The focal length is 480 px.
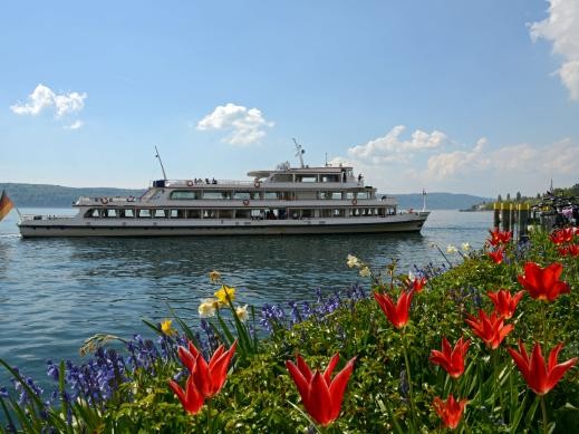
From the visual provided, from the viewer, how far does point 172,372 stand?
3367 mm

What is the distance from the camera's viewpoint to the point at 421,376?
3.36 m

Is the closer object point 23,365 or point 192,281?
point 23,365

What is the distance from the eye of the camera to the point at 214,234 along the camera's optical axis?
41.6 metres

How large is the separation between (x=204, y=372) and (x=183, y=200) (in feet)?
135

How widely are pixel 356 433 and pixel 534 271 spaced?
135 centimetres

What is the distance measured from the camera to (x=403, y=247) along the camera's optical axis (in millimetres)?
33253

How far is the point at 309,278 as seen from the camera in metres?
20.2

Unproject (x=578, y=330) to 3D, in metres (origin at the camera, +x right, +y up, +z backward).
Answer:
(2.49, -0.98, -4.06)

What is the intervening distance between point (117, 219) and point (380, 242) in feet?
71.7

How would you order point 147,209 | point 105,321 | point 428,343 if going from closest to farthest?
point 428,343 → point 105,321 → point 147,209

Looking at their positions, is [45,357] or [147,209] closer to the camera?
[45,357]

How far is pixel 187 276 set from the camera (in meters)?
21.3

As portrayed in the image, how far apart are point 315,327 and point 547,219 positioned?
51.3ft

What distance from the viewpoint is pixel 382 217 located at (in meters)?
43.5

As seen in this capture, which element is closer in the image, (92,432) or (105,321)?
(92,432)

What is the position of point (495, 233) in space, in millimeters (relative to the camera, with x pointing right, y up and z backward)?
(2938, -239, -6735)

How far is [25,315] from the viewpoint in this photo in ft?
46.8

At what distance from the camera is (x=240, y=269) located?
76.5ft

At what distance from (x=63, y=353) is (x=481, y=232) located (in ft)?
157

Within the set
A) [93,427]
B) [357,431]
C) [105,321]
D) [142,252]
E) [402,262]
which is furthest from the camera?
[142,252]

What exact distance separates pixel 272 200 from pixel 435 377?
1584 inches

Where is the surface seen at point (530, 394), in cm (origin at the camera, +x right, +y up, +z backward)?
(165, -122, -324)
